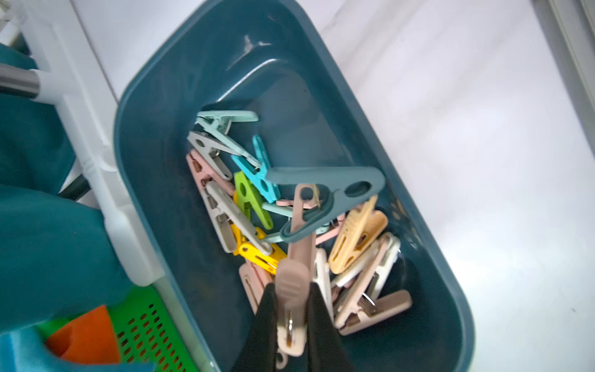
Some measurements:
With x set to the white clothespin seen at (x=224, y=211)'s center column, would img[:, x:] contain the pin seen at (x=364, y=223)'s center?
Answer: yes
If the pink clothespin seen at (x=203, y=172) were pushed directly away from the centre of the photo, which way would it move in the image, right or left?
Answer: left
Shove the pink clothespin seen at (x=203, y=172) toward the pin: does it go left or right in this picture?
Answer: right
